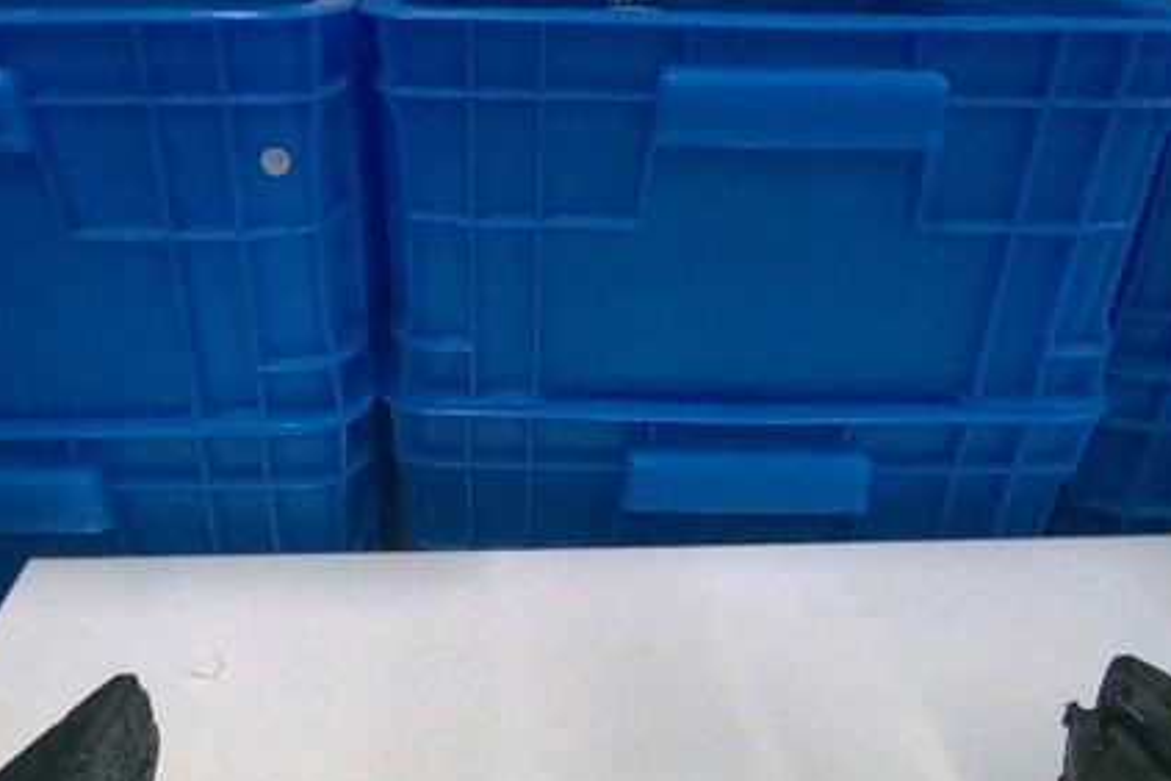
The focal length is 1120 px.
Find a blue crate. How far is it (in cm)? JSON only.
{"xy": [848, 175], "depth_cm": 42.8}
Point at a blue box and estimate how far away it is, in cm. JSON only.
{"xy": [491, 474], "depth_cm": 49.4}
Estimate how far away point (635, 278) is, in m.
0.45
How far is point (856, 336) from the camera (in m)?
0.47
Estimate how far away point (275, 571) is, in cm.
46.5
